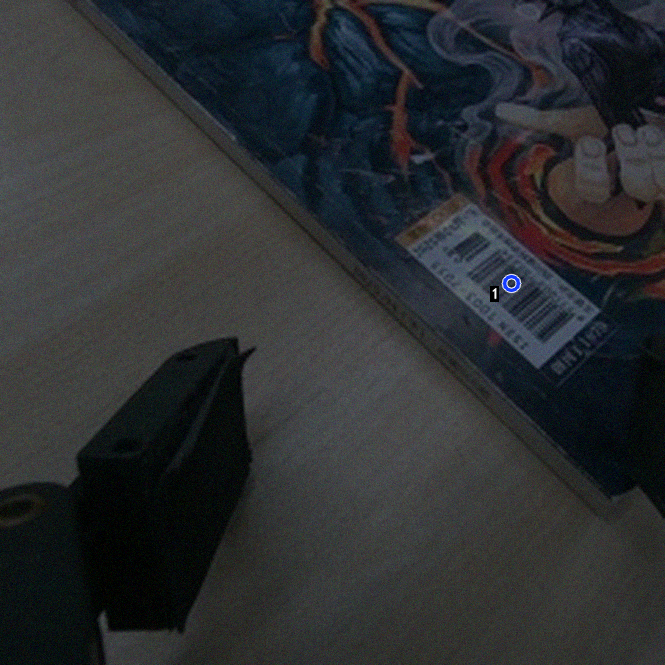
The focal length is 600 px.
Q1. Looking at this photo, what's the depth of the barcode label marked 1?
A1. 12.1 centimetres

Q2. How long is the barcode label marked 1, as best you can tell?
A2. 3.9 centimetres

